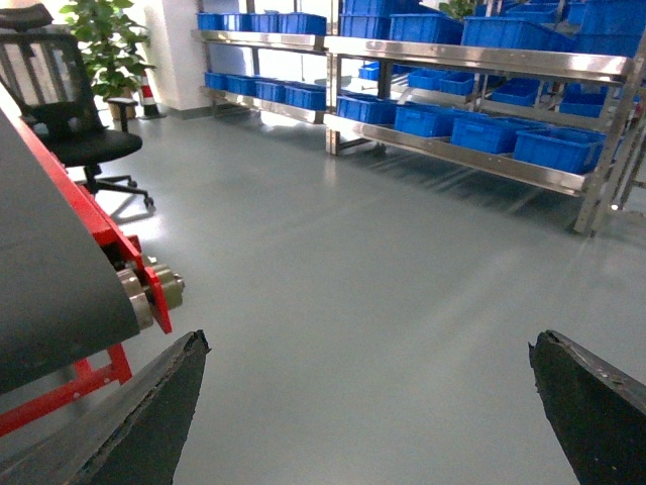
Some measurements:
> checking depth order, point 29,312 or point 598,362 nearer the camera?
Point 598,362.
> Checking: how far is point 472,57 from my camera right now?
~218.7 cm.
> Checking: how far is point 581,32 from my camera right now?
~220.7 cm.
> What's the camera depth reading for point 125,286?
~50.6 cm.
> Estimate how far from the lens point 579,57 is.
~184.5 cm.
